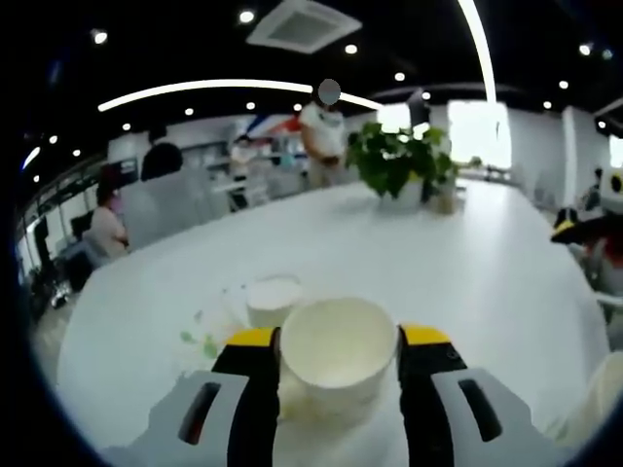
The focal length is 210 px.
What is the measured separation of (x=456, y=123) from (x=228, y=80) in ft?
16.355

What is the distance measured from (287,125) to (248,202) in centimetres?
387.4

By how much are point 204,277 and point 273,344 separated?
13.67 inches

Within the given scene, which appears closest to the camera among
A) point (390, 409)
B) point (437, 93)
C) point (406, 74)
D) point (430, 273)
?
point (390, 409)

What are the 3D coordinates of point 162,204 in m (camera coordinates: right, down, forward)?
(-0.709, -0.143, 0.637)

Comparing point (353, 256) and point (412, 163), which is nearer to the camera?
point (353, 256)

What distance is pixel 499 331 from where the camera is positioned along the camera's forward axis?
16.9cm

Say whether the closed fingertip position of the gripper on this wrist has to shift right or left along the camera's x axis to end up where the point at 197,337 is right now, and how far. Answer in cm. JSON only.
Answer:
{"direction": "left", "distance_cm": 12.2}

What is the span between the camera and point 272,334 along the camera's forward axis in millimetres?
99

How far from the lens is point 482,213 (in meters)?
0.592

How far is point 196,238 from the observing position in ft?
1.936

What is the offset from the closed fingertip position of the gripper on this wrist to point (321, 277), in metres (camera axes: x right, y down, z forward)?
(-0.015, 0.012, 0.210)

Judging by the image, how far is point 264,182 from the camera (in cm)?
246.7

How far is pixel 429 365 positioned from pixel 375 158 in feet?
1.995

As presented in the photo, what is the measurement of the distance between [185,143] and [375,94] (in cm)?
466.7

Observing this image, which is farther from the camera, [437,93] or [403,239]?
[437,93]

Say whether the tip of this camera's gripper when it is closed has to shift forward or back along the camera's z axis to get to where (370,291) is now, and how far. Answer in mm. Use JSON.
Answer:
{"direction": "forward", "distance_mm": 166}

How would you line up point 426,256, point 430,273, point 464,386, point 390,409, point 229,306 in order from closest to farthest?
1. point 464,386
2. point 390,409
3. point 229,306
4. point 430,273
5. point 426,256

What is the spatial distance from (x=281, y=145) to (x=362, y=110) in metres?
3.033

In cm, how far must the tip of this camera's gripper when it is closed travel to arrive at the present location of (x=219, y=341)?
10.2

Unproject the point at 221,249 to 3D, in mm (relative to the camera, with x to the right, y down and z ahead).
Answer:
(-290, 27, 486)

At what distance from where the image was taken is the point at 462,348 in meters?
0.167

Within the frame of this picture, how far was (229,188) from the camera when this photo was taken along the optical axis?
242.3cm

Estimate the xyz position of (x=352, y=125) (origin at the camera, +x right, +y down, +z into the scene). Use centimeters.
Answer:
(63.9, -359.5, 581.4)

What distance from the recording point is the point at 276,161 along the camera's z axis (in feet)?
13.950

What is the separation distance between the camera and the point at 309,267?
14.66 inches

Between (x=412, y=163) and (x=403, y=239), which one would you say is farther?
(x=412, y=163)
